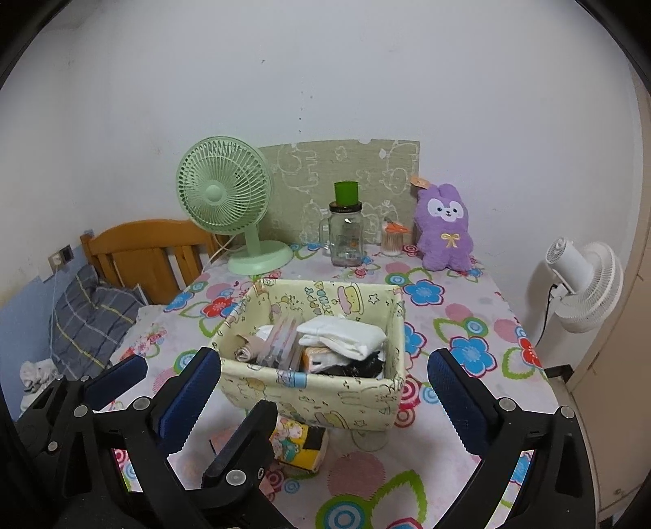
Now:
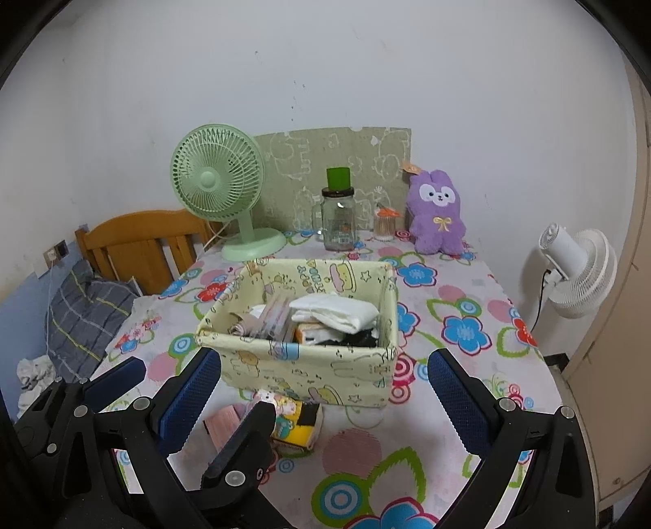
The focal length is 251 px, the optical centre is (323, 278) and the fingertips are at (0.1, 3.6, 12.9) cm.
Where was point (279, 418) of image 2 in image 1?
[285, 441]
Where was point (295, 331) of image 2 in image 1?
[302, 355]
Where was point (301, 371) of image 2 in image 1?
[308, 398]
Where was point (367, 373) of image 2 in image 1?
[373, 402]
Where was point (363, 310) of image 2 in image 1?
[371, 335]
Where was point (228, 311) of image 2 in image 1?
[235, 333]
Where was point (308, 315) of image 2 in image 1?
[315, 340]
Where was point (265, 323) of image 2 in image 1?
[272, 347]
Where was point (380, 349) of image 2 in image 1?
[387, 380]
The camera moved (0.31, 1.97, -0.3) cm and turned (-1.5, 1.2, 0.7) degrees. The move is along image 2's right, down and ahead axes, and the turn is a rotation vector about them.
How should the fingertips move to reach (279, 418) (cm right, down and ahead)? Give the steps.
Same point in image 1: (285, 441)
Lens distortion: too large to triangulate
Depth by eye ~ 21.4 cm
Right of the camera ~ -4.3 cm
Down from the camera ~ 13.6 cm
Offset = (right, down, depth) - fingertips = (-4.3, 13.6, 21.4) - (0.1, 3.6, 12.9) = (-4.4, 10.0, 8.5) cm
If I closed now, would that point be between the fingertips? no
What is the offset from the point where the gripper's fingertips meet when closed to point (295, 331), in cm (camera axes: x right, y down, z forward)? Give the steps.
Same point in image 1: (302, 355)
Lens distortion: too large to triangulate
Depth by eye ~ 28.4 cm
Right of the camera ~ -3.3 cm
Down from the camera ~ 6.1 cm
Offset = (right, down, depth) - fingertips = (-3.3, 6.1, 28.4) - (0.1, 3.6, 12.9) = (-3.4, 2.5, 15.5) cm
If I closed now, would that point be between the fingertips? no
